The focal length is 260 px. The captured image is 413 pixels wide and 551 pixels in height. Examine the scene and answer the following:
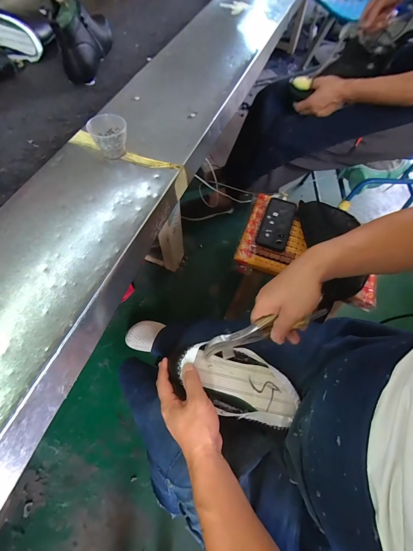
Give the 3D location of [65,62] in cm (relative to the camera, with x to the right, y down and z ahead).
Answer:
(-32.1, -48.2, 59.9)

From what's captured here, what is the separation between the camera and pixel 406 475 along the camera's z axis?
229 millimetres

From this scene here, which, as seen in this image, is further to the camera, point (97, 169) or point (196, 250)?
point (196, 250)

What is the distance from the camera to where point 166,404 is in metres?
0.373

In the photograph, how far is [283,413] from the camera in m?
0.413

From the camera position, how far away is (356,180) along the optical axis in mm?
1047

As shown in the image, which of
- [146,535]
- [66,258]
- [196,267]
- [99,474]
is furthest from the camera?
[196,267]

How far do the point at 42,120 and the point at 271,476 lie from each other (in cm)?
79.6

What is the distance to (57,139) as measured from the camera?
21.90 inches

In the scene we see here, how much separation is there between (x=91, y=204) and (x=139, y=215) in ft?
0.269

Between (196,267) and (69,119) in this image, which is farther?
(196,267)

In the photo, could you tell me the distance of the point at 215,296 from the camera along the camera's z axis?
45.31 inches

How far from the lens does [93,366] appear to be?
990 millimetres

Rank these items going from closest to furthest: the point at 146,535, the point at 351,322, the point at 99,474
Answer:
1. the point at 351,322
2. the point at 146,535
3. the point at 99,474

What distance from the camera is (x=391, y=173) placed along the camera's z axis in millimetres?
1002

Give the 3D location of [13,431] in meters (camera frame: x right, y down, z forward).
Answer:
(-0.217, 0.176, 0.297)

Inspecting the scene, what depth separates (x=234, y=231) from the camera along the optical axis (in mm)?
1265

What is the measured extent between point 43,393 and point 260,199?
0.684m

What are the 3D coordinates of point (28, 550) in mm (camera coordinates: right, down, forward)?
(-507, 782, 753)

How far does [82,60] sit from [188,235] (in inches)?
28.54

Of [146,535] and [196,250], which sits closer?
[146,535]

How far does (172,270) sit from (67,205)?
2.352ft

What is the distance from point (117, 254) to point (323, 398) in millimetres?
360
